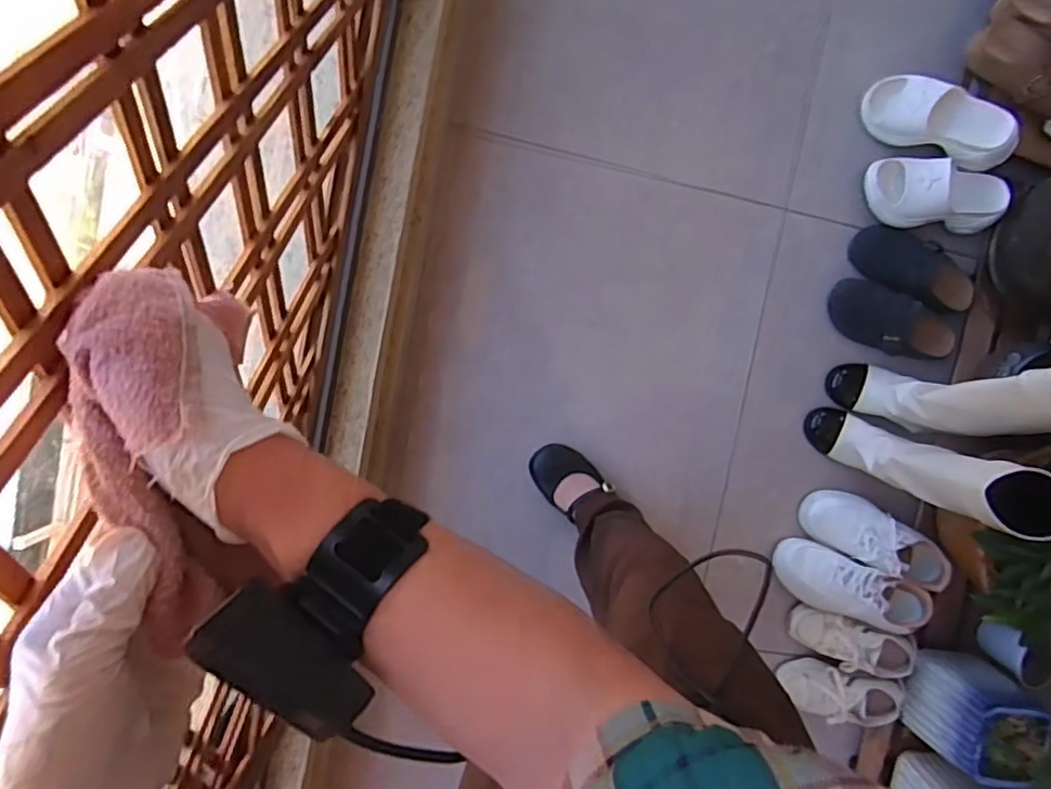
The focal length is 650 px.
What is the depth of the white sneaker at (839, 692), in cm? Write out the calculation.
Edges: (775, 675), (900, 712)
Actual size parallel to the image plane: about 24.1 cm
Size in the image = sqrt((900 - 775)^2 + (712 - 675)^2) = 130 px
Depth = focal length * actual size / size in the image = 650 * 24.1 / 130 = 120.5 cm
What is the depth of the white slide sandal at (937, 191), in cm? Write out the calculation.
Edges: (862, 186), (1011, 201)
Actual size parallel to the image plane: about 26.0 cm
Size in the image = sqrt((1011 - 862)^2 + (201 - 186)^2) = 150 px
Depth = focal length * actual size / size in the image = 650 * 26.0 / 150 = 112.7 cm
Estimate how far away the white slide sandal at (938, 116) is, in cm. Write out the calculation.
Edges: (863, 96), (1017, 145)
Actual size parallel to the image plane: about 27.6 cm
Size in the image = sqrt((1017 - 863)^2 + (145 - 96)^2) = 162 px
Depth = focal length * actual size / size in the image = 650 * 27.6 / 162 = 110.7 cm
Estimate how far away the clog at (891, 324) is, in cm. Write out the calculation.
Edges: (826, 297), (954, 346)
Actual size parallel to the image plane: about 24.3 cm
Size in the image = sqrt((954 - 826)^2 + (346 - 297)^2) = 137 px
Depth = focal length * actual size / size in the image = 650 * 24.3 / 137 = 115.3 cm
